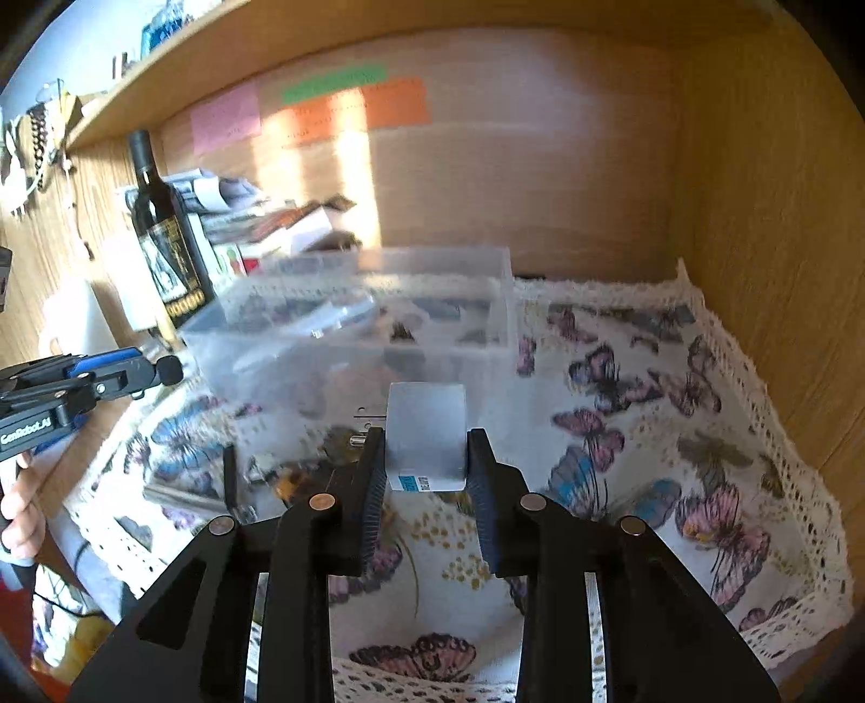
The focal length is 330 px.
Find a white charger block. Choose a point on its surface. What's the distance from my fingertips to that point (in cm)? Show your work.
Where the fingertips would meet: at (427, 450), depth ≈ 12.9 cm
White charger block: at (425, 423), depth ≈ 11.4 cm
Ahead = object depth - fingertip depth = 11.4 - 12.9 = -1.5 cm
Right of the fingertips ≈ -0.1 cm
Down from the fingertips ≈ -1.4 cm
Straight-line distance = √(ahead² + right² + down²) = √((-1.5)² + (-0.1)² + (-1.4)²) = 2.1 cm
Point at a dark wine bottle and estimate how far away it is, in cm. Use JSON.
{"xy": [178, 272], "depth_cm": 30.0}
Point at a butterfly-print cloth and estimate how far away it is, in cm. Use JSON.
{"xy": [626, 396], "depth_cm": 22.2}
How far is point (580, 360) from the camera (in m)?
0.261
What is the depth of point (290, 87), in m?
0.303
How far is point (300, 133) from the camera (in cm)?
34.8
